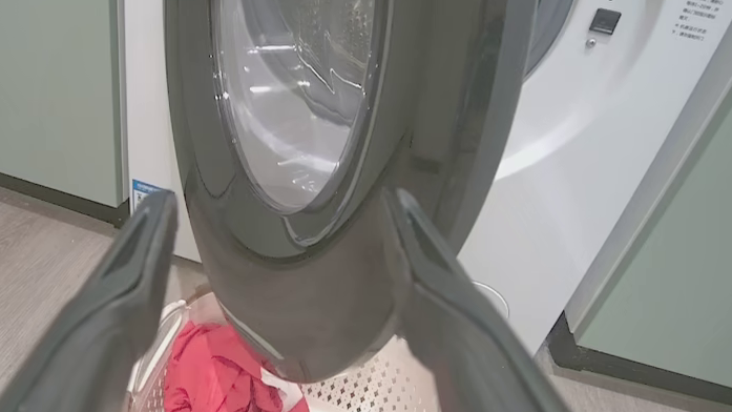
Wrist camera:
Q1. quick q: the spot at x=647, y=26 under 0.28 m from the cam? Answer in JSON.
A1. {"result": false}

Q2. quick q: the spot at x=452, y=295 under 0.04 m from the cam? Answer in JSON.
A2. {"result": false}

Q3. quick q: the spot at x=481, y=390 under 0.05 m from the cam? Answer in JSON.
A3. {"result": false}

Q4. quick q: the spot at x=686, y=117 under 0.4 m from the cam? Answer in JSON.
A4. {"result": false}

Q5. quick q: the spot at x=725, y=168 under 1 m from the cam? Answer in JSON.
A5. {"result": true}

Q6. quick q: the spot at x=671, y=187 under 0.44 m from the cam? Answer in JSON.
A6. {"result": false}

